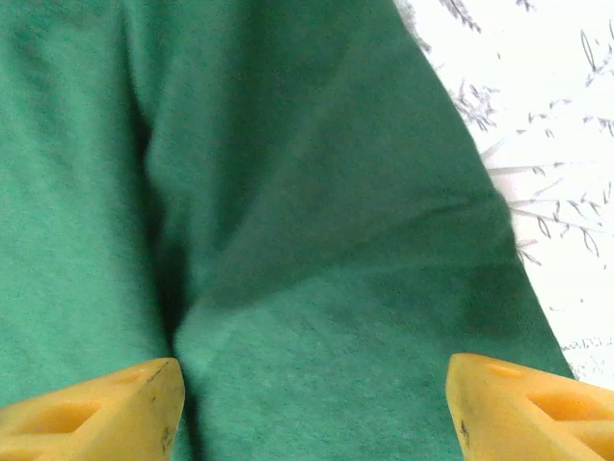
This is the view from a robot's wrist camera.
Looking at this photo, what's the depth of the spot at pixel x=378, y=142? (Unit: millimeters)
100 millimeters
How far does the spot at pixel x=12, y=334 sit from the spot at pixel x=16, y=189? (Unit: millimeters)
62 millimeters
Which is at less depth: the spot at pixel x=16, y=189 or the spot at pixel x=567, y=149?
the spot at pixel x=567, y=149
